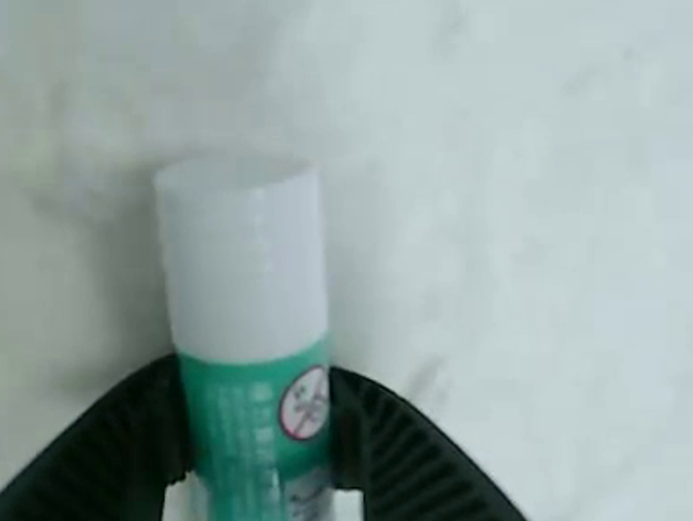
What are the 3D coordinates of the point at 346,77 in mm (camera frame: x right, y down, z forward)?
(0, -26, 118)

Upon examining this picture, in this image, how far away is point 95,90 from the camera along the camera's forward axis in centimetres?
11.5

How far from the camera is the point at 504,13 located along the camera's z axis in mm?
118

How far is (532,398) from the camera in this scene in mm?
135

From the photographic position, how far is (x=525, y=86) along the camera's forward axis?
12.1 centimetres

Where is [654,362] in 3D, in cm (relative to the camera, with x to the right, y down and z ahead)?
(5.1, 1.7, 13.5)

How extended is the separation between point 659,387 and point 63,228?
0.326 ft

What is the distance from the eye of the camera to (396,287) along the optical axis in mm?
127

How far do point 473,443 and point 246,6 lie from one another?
0.258ft

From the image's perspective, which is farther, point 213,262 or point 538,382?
point 538,382

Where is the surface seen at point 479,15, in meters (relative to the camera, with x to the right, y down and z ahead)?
(0.019, -0.035, 0.118)

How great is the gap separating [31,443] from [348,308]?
5.5 centimetres

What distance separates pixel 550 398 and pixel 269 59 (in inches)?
2.79

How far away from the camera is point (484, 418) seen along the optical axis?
0.135 m

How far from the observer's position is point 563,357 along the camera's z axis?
0.133 m

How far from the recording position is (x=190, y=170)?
4.48 inches

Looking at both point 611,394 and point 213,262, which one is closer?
point 213,262

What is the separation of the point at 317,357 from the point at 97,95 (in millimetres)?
49

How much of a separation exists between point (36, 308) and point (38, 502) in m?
0.035

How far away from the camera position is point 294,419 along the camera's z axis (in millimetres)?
117
